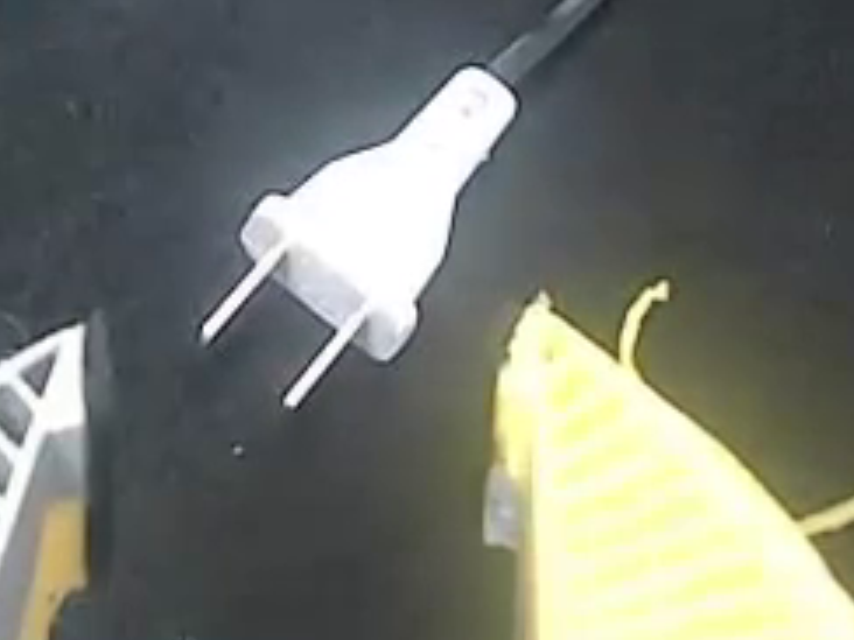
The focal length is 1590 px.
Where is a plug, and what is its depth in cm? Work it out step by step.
Position in the image: (351, 246)
Edges: (293, 195), (439, 264)
Size in the image = √((439 − 293)² + (264 − 195)²) = 161 px
Actual size ≈ 2.0 cm
Distance from the camera = focal length × actual size / size in the image = 1590 × 2.0 / 161 = 19.8 cm
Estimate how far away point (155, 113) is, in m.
0.207
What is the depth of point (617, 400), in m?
0.121
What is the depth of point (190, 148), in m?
0.206
